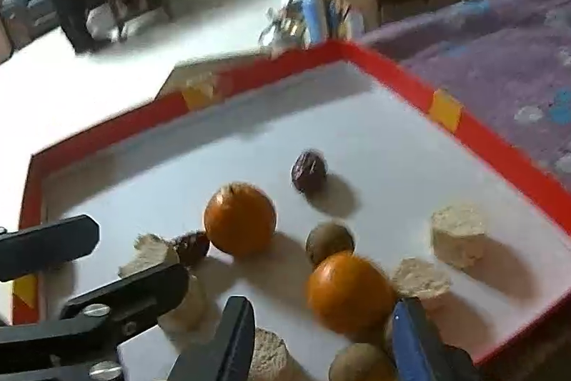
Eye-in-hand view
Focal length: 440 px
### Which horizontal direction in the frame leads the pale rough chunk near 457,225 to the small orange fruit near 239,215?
left

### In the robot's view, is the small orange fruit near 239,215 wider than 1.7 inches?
No.

